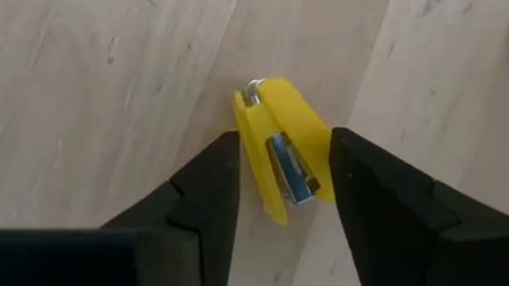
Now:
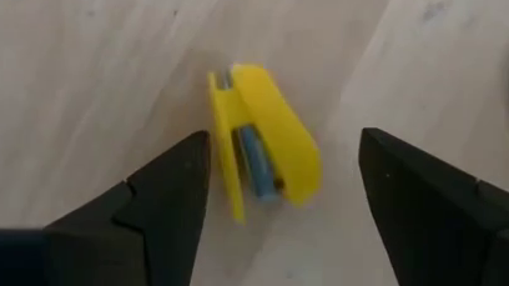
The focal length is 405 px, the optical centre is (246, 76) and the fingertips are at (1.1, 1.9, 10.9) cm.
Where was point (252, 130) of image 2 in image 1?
[282, 138]
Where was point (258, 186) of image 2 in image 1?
[295, 191]
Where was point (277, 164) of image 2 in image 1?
[309, 167]
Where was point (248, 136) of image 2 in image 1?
[280, 144]
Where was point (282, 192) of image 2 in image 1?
[317, 193]
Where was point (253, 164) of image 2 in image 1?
[287, 169]
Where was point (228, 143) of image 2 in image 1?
[263, 153]
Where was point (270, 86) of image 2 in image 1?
[294, 95]
